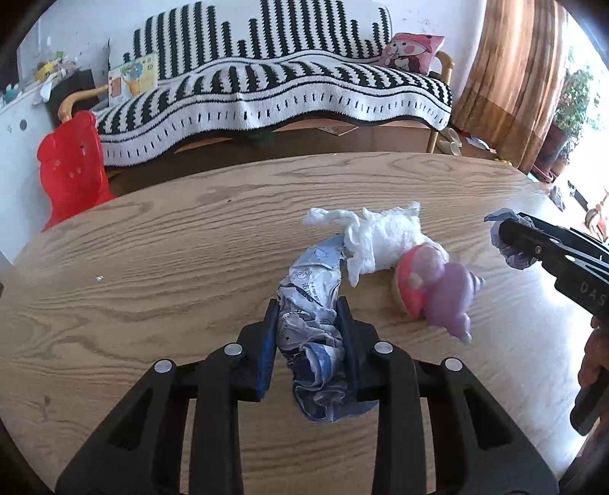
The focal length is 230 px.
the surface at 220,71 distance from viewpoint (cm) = 63.8
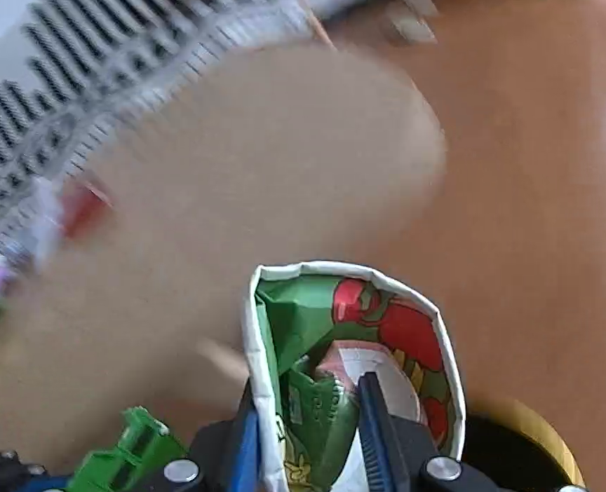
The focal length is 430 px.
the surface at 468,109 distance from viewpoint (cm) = 101.2
